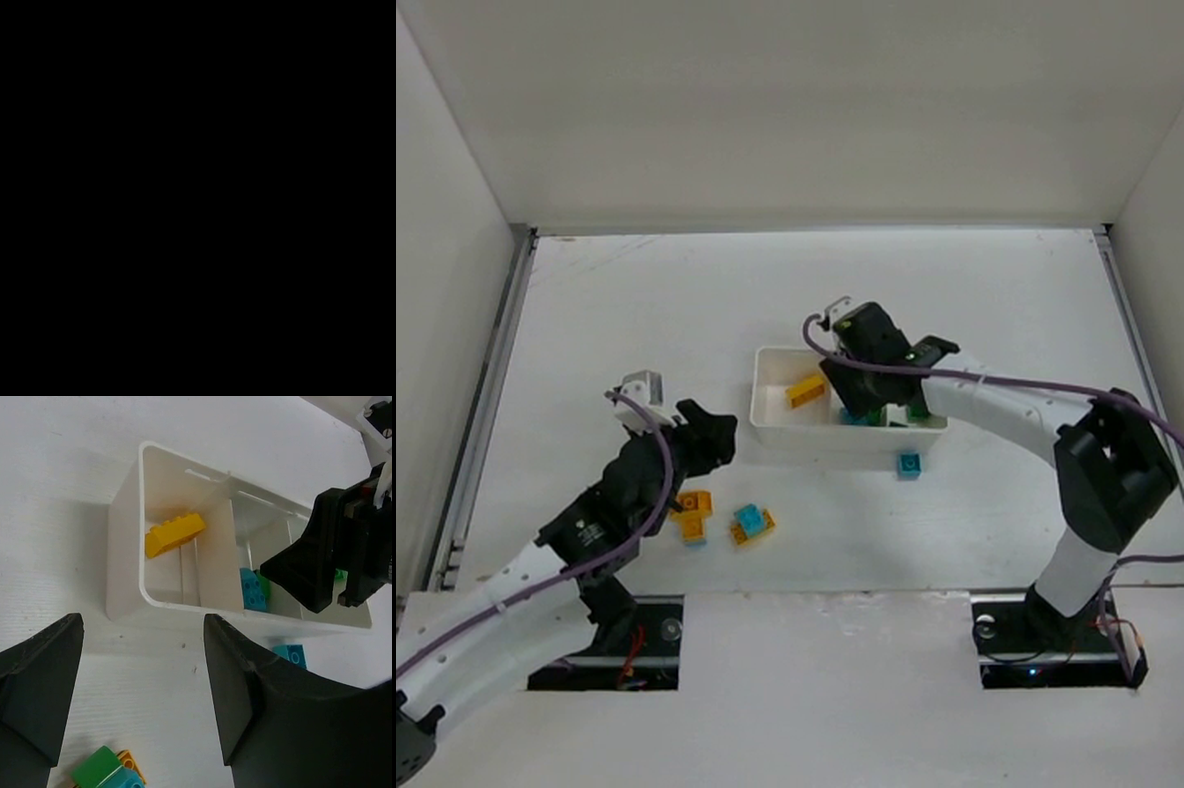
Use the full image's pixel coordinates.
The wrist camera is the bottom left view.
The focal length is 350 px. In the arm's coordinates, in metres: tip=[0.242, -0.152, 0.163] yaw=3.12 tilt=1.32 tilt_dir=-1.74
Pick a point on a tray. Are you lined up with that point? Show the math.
Tray: at (125, 561)
Spot straight below the gripper: (53, 670)
Error right in the image ≈ 0.032 m
Error up in the image ≈ 0.079 m
Image right, in the arm's axes = (cos(yaw), sin(yaw)) = (cos(3.12), sin(3.12)) = (-1.000, 0.022)
Image up, in the arm's axes = (-sin(yaw), cos(yaw)) = (-0.022, -1.000)
Move = error right × image right + error up × image up = 0.032 × (-1.000, 0.022) + 0.079 × (-0.022, -1.000) = (-0.034, -0.078) m
Target = tip + move = (0.242, -0.152) + (-0.034, -0.078) = (0.208, -0.230) m
Length of the move = √((-0.034)² + (-0.078)²) = 0.085 m
Lined up (within 0.02 m)? 0.085 ≥ 0.02, so no
